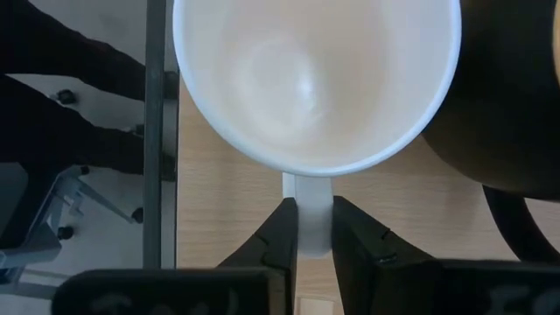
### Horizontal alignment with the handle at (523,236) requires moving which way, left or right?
Right, no doubt.

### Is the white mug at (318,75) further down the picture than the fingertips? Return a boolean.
False.

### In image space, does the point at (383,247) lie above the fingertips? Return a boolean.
False.

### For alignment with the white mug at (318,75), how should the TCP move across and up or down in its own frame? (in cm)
The gripper should go 0.5 cm right and 4.6 cm up.

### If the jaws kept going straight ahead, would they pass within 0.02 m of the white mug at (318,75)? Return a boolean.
false

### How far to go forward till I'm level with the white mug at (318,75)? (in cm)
That'd be 3.2 cm.

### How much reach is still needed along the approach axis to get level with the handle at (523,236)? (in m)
The handle at (523,236) is 0.025 m ahead.

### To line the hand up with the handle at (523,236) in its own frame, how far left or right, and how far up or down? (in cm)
In the tool frame, pointing the fingers straight at the handle at (523,236) calls for a shift of 11.4 cm right and 3.2 cm down.

